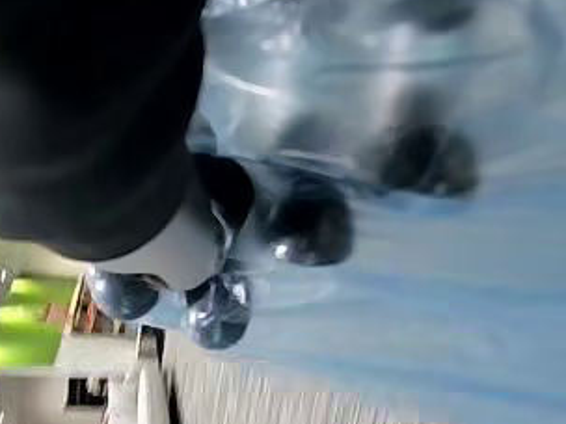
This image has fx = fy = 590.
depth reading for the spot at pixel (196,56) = 6.3 cm
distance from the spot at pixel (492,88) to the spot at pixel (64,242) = 17.0 cm
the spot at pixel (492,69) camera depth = 20.4 cm
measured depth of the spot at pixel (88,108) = 5.2 cm
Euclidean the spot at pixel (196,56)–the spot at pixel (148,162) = 1.2 cm
